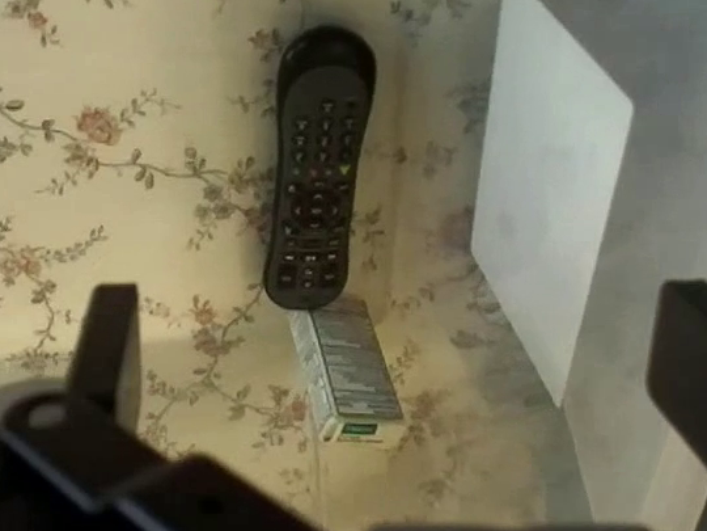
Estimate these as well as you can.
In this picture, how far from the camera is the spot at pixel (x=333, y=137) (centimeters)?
50.8 centimeters
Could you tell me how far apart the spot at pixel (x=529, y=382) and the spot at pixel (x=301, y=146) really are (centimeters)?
28.2 centimeters
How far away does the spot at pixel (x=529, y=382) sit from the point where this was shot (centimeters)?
70.1 centimeters
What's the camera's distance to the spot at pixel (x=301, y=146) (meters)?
0.507 meters
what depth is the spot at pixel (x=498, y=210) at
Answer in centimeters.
44.5 centimeters
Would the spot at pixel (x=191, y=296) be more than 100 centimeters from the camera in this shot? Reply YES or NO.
NO
